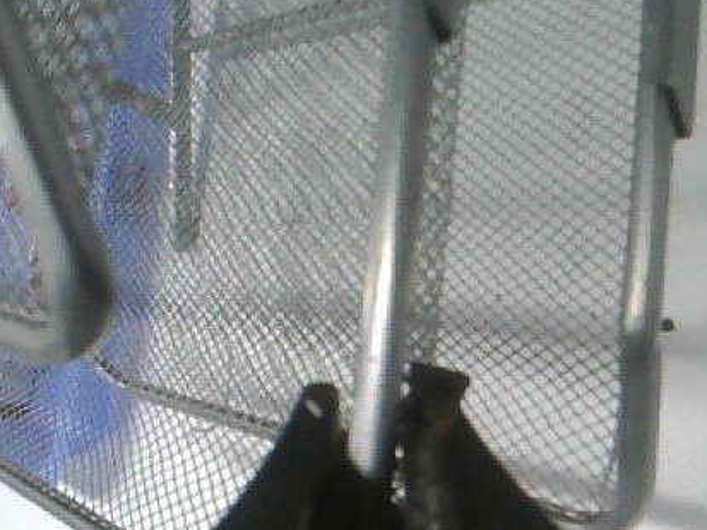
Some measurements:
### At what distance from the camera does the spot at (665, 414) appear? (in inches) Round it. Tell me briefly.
Seen from the camera, the spot at (665, 414) lies at a depth of 8 inches.

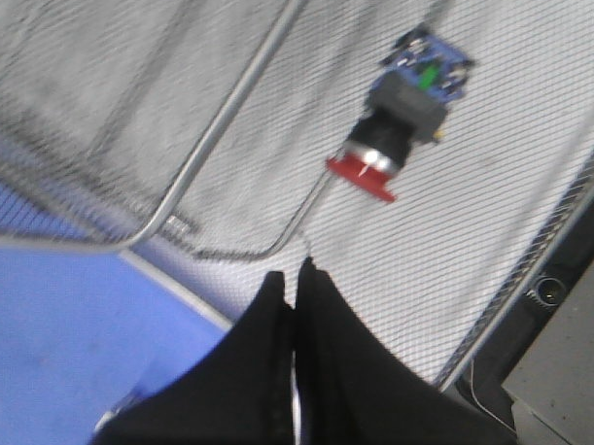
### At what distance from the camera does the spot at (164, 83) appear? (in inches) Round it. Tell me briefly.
Seen from the camera, the spot at (164, 83) lies at a depth of 13 inches.

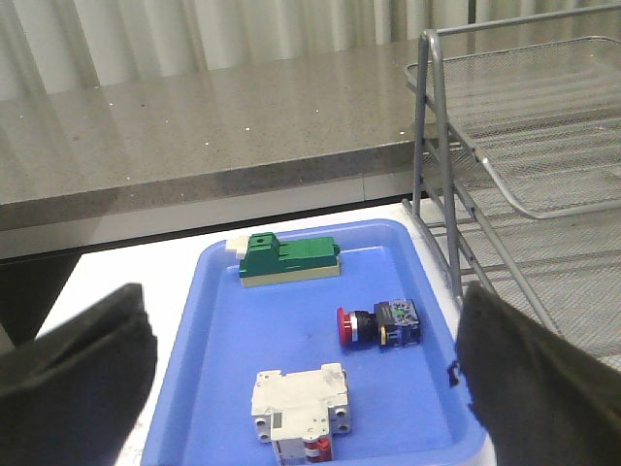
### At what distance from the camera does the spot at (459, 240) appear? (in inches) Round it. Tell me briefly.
Seen from the camera, the spot at (459, 240) lies at a depth of 19 inches.

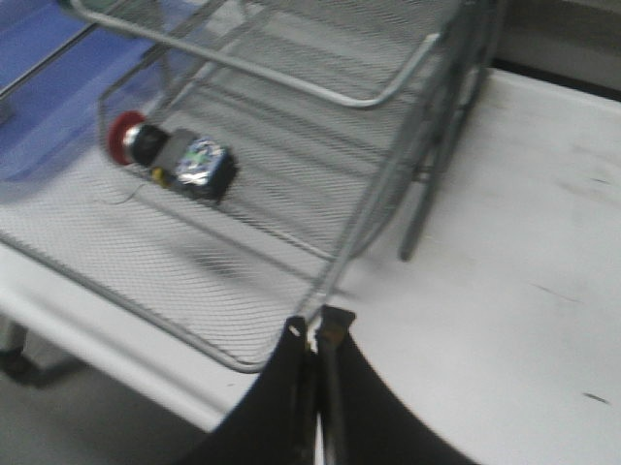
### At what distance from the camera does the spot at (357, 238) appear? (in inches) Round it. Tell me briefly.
Seen from the camera, the spot at (357, 238) lies at a depth of 10 inches.

